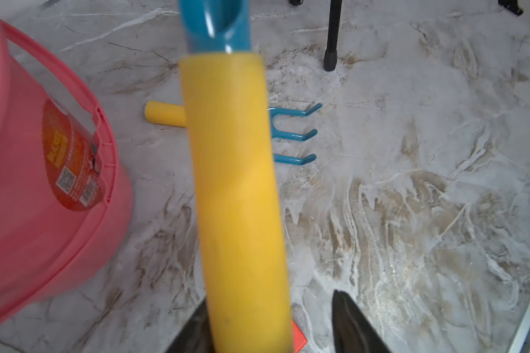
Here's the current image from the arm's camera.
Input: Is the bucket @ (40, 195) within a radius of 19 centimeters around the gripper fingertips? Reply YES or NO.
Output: YES
